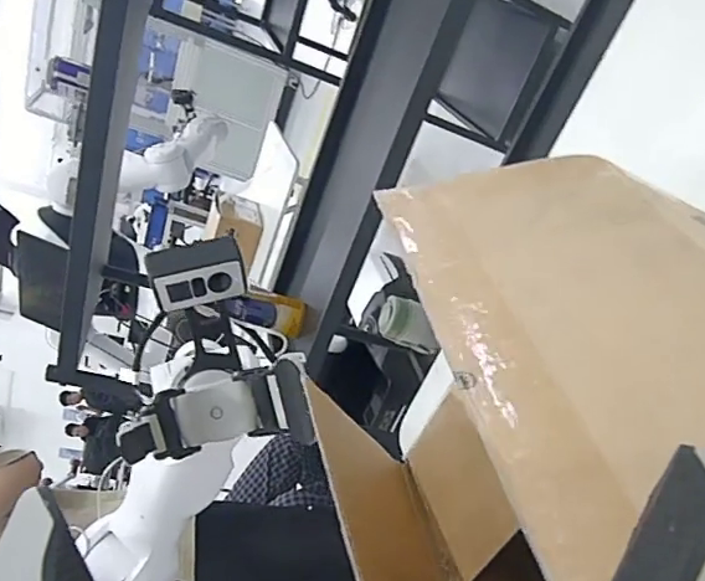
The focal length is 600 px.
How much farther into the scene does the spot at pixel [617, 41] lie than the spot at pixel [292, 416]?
19.6 cm more distance.
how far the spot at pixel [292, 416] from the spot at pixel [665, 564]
Close to 34.6 cm.
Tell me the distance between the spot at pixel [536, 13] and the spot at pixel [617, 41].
102.7 cm
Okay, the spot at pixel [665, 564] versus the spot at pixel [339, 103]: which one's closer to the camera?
That would be the spot at pixel [665, 564].
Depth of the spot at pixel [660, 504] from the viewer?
About 8.6 cm.
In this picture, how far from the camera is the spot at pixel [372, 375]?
It's 145.6 cm away.
